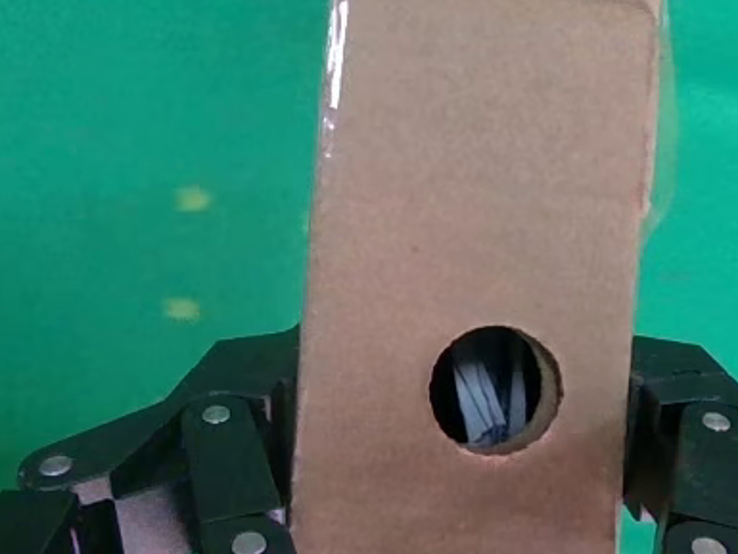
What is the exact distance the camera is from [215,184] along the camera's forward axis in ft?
1.562

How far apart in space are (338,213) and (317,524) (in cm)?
4.5

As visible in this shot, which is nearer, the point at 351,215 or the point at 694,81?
the point at 351,215

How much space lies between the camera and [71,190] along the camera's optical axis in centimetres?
47.4

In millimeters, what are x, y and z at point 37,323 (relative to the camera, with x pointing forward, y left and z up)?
(466, 181, -26)

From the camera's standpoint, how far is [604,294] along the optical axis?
12.2 cm

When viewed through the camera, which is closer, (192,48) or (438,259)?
(438,259)

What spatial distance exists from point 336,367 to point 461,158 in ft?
0.116

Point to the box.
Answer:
(478, 167)

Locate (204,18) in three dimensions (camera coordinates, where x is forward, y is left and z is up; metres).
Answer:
(0.489, 0.095, 0.149)

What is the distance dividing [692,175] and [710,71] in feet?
0.218

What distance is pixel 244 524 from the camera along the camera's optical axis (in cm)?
9.6

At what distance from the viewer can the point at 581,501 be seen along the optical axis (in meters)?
0.120

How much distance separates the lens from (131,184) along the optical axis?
475 millimetres

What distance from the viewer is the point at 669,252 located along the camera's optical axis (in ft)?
1.591

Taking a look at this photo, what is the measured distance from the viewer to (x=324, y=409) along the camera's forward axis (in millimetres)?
121

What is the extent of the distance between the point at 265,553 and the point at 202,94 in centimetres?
42.2
